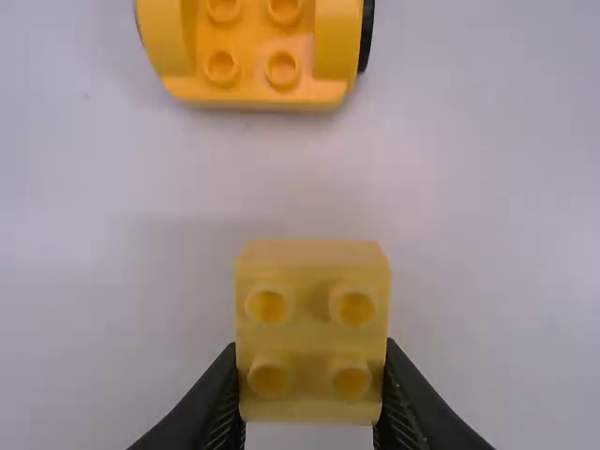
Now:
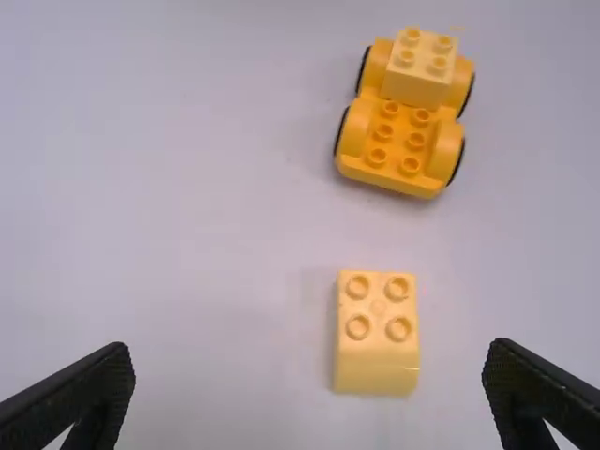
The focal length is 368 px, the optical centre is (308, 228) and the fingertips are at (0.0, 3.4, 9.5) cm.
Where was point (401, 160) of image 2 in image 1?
[265, 61]
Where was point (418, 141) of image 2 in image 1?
[286, 6]
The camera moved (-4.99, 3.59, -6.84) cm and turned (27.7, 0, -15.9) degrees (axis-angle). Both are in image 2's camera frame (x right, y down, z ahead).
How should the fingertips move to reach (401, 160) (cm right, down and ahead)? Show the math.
Match in image 1: (265, 61)
Lens distortion: small
Corrected for the turn = (265, 61) rotated by (-27.7, 0, 15.9) degrees = (289, 242)
Shift in x = 289 - 401 = -112 px
Pixels from centre = 289 - 308 = -19 px
Depth = (focal length × move right - pixels from centre × move ahead) / shift = (368 × (-4.99) - (-19) × (-6.84)) / (-112) = (-1836.32 - 129.96) / (-112) = -1966.28 / (-112) = 17.6 cm
Right of the camera = (x - centre x) × depth / focal length = (401 - 308) × 17.6 / 368 = 4.4 cm
Down from the camera = (y - centre y) × depth / focal length = (160 - 228) × 17.6 / 368 = -3.3 cm
Offset = (right, down, depth) - fingertips = (4.4, -3.3, 17.6) - (0.0, 3.4, 9.5) = (4.4, -6.7, 8.1) cm
Between the fingers? no
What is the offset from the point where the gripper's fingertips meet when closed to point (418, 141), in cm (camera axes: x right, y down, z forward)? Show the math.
Match in image 1: (286, 6)
Lens distortion: small
Corrected for the turn = (286, 6) rotated by (-27.7, 0, 15.9) degrees = (319, 206)
Shift in x = 319 - 418 = -99 px
Pixels from centre = 319 - 308 = 11 px
Depth = (focal length × move right - pixels from centre × move ahead) / shift = (368 × (-4.99) - 11 × (-6.84)) / (-99) = (-1836.32 - (-75.24)) / (-99) = -1761.08 / (-99) = 17.8 cm
Right of the camera = (x - centre x) × depth / focal length = (418 - 308) × 17.8 / 368 = 5.3 cm
Down from the camera = (y - centre y) × depth / focal length = (141 - 228) × 17.8 / 368 = -4.2 cm
Offset = (right, down, depth) - fingertips = (5.3, -4.2, 17.8) - (0.0, 3.4, 9.5) = (5.3, -7.6, 8.3) cm
Between the fingers? no
